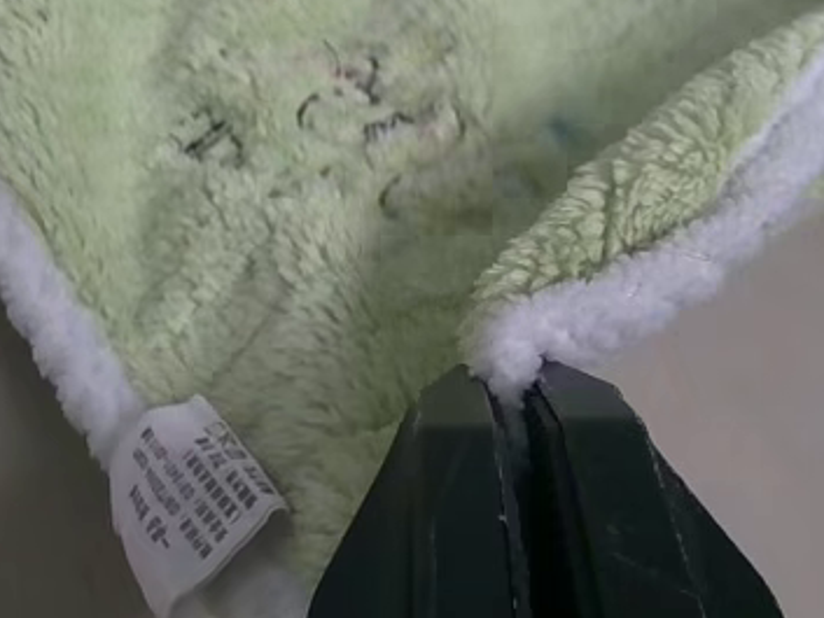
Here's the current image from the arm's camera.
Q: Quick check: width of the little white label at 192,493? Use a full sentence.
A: The physical width of the little white label at 192,493 comes out to 1.9 cm.
